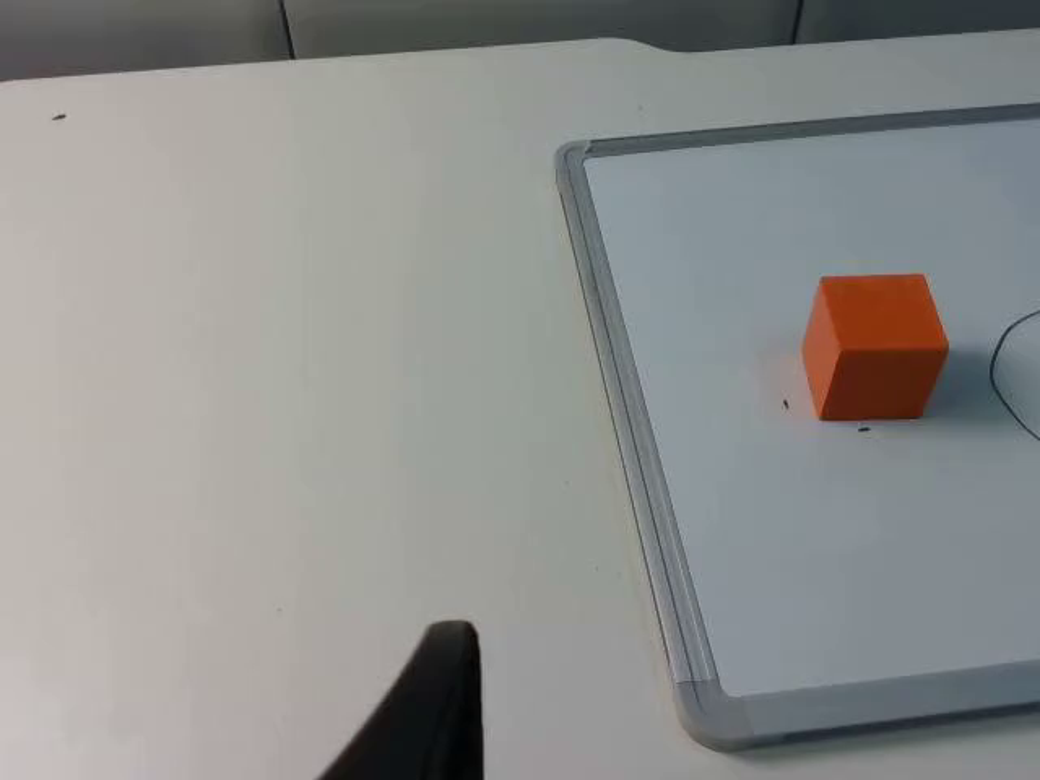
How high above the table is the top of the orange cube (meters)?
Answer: 0.062m
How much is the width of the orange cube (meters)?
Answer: 0.071m
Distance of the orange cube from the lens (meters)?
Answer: 0.440m
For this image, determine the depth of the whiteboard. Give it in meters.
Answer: 0.434m
